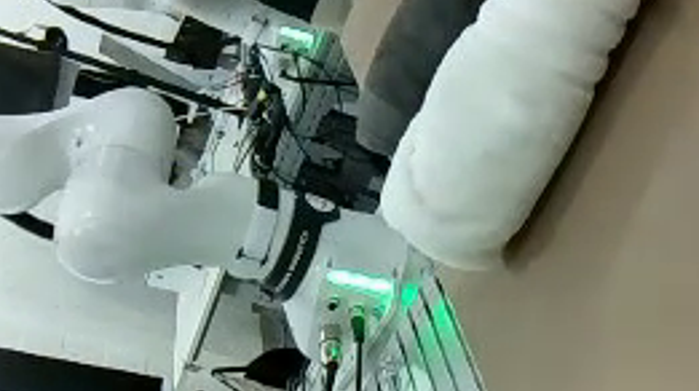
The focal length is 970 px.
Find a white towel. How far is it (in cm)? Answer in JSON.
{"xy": [520, 76], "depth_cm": 50.5}
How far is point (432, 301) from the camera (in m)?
1.040
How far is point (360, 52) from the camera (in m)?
1.105
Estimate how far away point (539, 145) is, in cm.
52.0
